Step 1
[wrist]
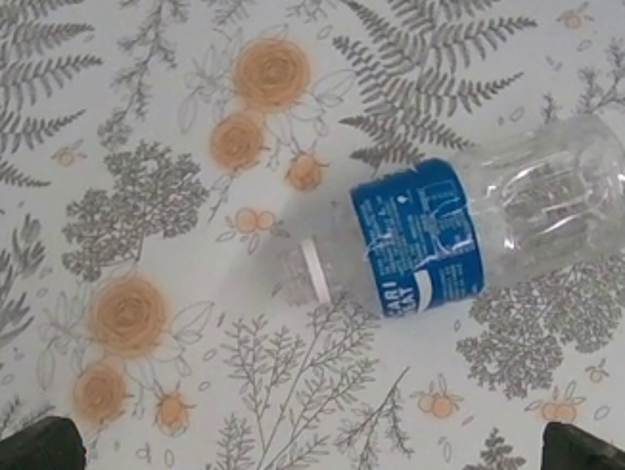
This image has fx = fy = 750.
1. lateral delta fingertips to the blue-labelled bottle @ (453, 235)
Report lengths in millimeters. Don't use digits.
sixty-one millimetres right
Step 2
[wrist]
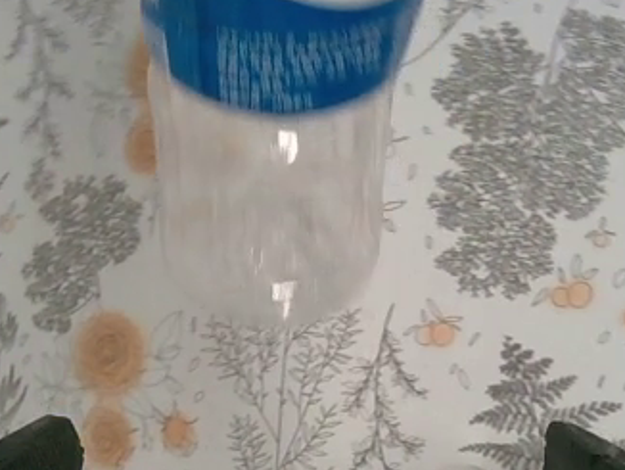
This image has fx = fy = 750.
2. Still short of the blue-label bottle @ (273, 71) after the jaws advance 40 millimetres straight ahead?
yes
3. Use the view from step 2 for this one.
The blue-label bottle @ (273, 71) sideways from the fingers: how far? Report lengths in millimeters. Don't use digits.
eight millimetres left
